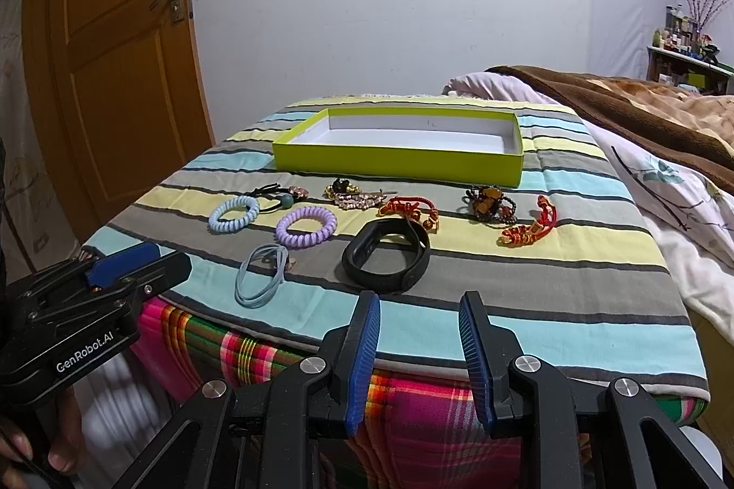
A gripper closing on the black wristband needs an opening of about 59 millimeters.
From the lens, the lime-green tray is about 483 millimeters away.
The picture puts the jewelry located at (306, 212) at a depth of 282 millimeters.
For the striped bedspread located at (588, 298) versus the black wristband, closer to the camera is the striped bedspread.
